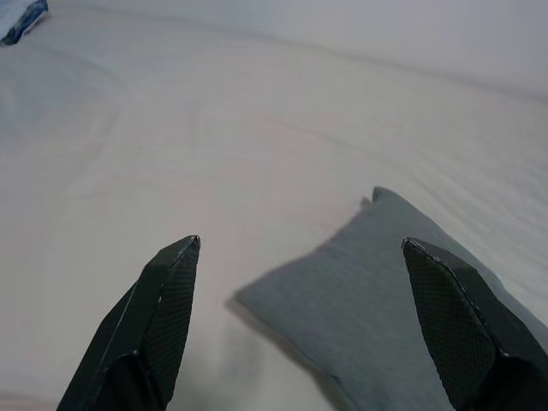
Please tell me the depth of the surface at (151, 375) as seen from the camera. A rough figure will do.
About 7 cm.

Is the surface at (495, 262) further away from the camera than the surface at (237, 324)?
Yes.

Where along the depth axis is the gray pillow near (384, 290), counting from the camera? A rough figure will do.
Its depth is about 32 cm.

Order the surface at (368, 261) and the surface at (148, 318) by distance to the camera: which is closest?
The surface at (148, 318) sits closer.

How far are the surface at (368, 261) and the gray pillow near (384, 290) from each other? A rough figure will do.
Approximately 3 cm.

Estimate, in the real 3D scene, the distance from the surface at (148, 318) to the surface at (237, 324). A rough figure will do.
Best guess: 30 cm.

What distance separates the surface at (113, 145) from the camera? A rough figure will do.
The surface at (113, 145) sits about 51 cm away.

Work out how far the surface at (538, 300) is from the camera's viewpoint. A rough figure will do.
That's 45 cm.

